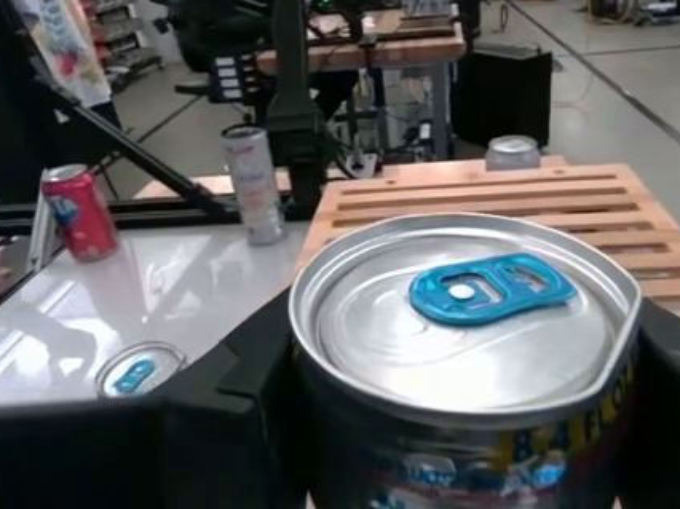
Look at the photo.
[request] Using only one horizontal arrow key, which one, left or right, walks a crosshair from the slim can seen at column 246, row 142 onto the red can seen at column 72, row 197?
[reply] left
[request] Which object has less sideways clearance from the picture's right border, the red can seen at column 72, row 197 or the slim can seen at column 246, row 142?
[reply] the slim can
